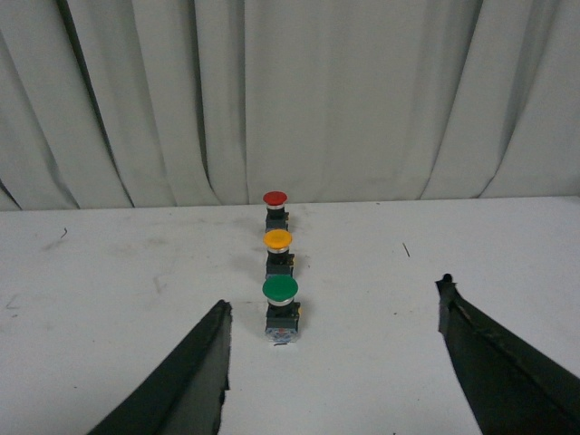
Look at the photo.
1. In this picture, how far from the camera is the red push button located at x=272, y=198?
0.563 metres
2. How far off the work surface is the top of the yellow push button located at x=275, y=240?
0.081 metres
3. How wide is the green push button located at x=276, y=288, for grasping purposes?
0.037 metres
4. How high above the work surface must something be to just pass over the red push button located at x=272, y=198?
0.077 metres
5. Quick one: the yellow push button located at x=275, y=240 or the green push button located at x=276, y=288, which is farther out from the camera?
the yellow push button
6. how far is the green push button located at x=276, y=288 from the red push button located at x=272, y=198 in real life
0.209 metres
